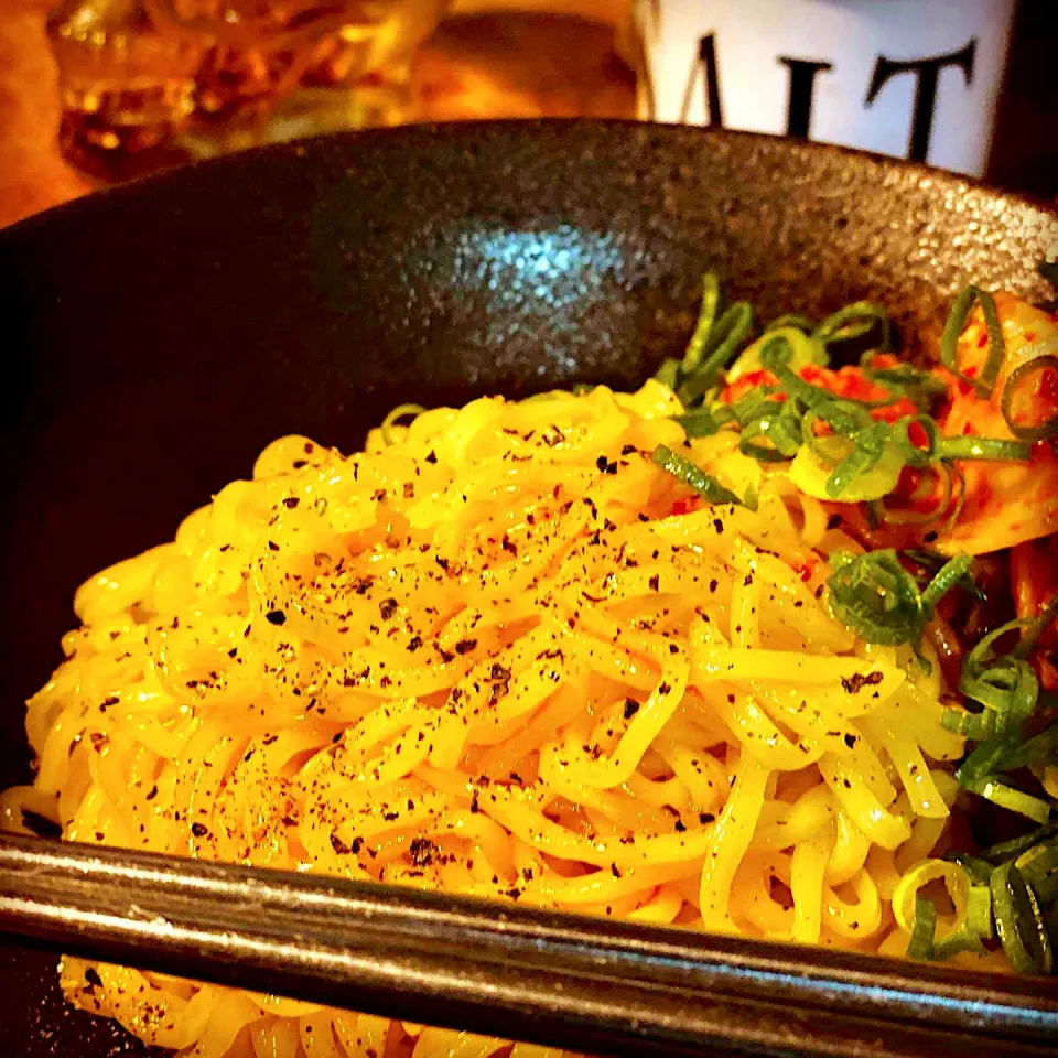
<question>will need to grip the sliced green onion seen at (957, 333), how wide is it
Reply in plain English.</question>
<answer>Around 0.8 centimeters across.</answer>
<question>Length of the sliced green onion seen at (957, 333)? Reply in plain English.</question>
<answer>It measures roughly 1.5 centimeters.</answer>
